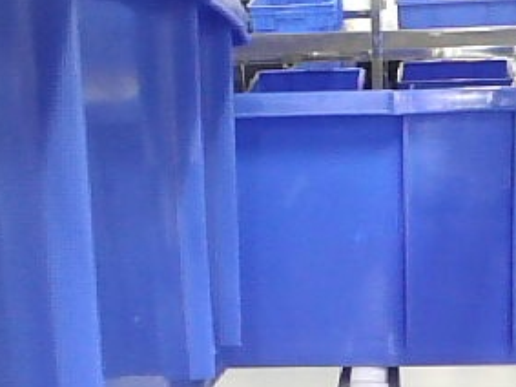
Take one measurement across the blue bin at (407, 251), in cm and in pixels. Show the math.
True span ≈ 17.2 cm
Endpoints: (407, 92), (407, 364)
Span in the image = 364 − 92 = 272 px
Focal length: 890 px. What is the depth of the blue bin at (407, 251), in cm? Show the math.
Depth = focal length × true span ÷ span in the image = 890 × 17.2 ÷ 272 = 56.3 cm
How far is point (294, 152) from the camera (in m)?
0.554
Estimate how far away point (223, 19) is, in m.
0.430
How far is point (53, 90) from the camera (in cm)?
22.0
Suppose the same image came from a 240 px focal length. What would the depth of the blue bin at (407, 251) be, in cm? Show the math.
Depth = focal length × true span ÷ span in the image = 240 × 17.2 ÷ 272 = 15.2 cm
